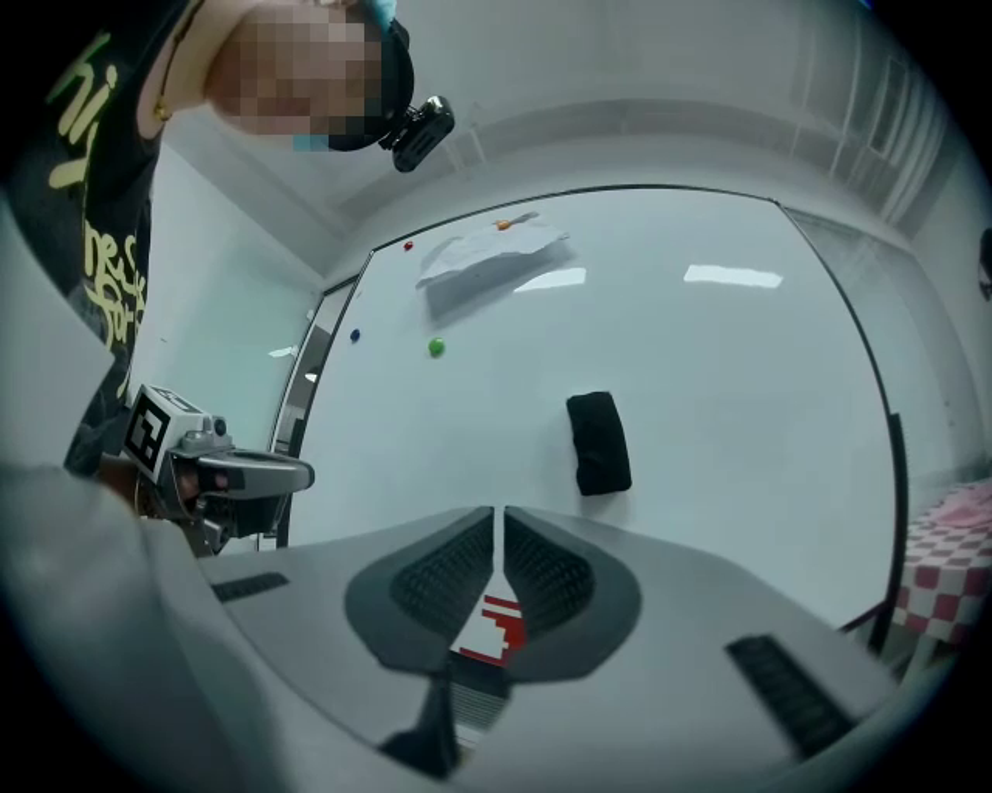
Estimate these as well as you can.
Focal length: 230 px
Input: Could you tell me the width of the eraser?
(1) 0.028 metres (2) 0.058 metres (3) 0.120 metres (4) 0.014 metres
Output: (2) 0.058 metres
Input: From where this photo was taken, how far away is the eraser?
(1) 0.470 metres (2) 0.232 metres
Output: (2) 0.232 metres
